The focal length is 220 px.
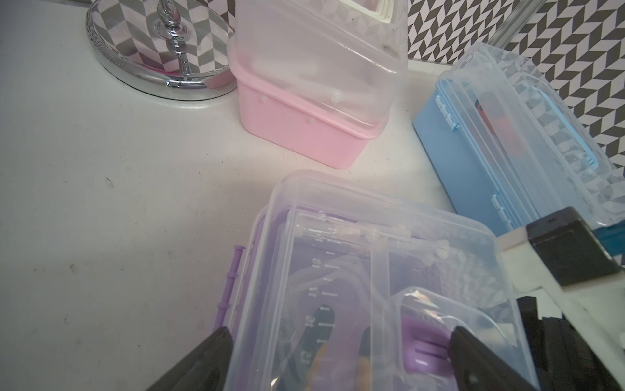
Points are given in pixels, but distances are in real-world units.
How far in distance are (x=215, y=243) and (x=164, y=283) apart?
45 mm

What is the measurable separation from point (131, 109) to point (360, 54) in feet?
0.77

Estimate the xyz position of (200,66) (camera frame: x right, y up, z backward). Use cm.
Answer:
(-14.4, 14.8, -24.9)

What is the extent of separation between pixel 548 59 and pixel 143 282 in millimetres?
824

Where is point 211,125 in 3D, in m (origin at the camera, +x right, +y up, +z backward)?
(-0.130, 0.084, -0.247)

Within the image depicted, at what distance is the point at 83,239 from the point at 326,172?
22.4 cm

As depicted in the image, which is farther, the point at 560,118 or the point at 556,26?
the point at 556,26

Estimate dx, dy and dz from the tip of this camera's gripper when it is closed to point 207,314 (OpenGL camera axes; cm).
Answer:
(-9.4, -3.1, -7.8)

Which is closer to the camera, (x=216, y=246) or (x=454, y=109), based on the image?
(x=216, y=246)

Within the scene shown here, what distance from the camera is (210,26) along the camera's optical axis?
0.28 meters

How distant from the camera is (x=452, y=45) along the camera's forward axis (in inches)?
20.73

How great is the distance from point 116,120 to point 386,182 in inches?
12.17

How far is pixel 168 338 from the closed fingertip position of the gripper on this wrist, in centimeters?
13.8

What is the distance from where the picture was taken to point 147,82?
22.8 centimetres

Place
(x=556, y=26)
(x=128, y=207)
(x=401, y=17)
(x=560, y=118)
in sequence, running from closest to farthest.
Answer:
(x=128, y=207) → (x=401, y=17) → (x=560, y=118) → (x=556, y=26)

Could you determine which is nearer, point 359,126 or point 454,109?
point 359,126

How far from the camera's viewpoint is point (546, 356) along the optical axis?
130 mm

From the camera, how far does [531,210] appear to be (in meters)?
0.25

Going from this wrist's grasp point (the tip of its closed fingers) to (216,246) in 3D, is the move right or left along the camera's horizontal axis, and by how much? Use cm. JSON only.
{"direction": "left", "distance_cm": 9.9}

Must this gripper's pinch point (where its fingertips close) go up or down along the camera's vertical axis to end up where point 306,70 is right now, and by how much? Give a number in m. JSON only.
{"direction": "up", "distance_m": 0.158}

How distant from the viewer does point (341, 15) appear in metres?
0.17

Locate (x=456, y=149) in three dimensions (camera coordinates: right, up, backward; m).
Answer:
(0.185, 0.073, -0.310)

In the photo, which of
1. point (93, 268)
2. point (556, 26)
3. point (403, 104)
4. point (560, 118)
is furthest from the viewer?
point (556, 26)

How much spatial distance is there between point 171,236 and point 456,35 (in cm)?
66.8

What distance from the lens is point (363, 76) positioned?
185mm

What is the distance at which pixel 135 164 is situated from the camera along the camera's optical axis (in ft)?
0.66

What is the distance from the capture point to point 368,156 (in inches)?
12.39
